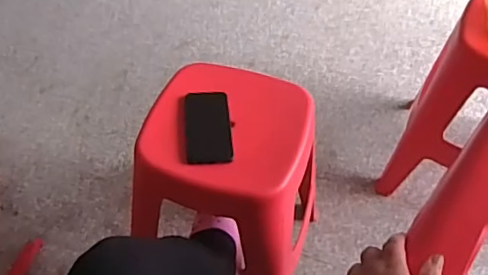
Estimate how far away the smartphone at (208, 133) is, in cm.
96.0
